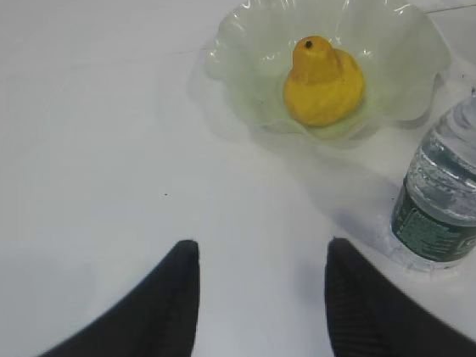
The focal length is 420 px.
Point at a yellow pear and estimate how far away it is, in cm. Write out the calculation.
Location: (323, 84)
Edges: (313, 127), (335, 49)
Apparent span = sqrt((335 - 313)**2 + (127 - 49)**2) = 81 px
Actual span ~ 7.0 cm
Distance = focal length * actual span / apparent span = 420 * 7.0 / 81 = 36.3 cm
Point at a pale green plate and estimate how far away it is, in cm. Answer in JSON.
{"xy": [246, 29], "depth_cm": 43.6}
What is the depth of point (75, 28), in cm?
52.4
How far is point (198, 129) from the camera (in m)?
0.41
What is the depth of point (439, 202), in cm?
24.2
